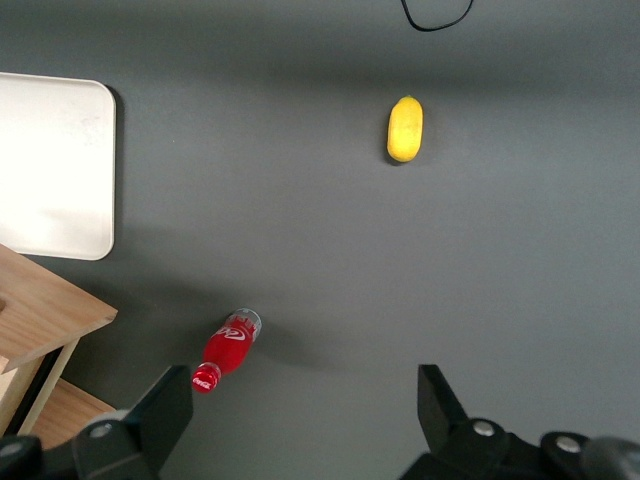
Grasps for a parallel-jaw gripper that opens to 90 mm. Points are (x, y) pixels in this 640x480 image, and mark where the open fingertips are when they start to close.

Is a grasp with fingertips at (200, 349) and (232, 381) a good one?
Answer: Yes

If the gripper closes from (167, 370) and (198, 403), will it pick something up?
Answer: No

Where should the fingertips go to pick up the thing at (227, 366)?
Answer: [[199, 342], [234, 389]]

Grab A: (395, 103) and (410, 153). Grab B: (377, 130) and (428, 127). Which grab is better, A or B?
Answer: B

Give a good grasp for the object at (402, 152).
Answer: [[380, 128], [426, 131]]

